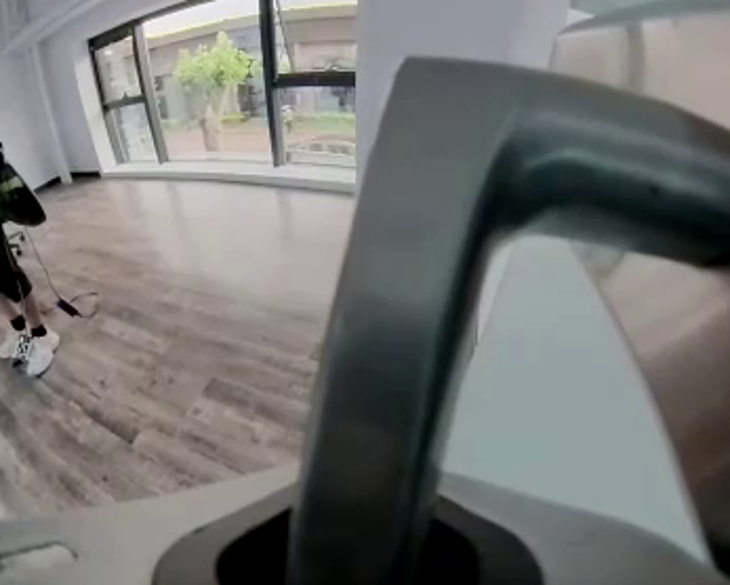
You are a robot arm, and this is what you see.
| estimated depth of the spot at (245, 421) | 1.07 m |
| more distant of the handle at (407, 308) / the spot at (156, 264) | The spot at (156, 264) |
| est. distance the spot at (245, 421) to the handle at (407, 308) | 1.20 m |
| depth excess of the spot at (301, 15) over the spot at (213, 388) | 1.00 m |
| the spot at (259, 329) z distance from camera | 1.43 m |
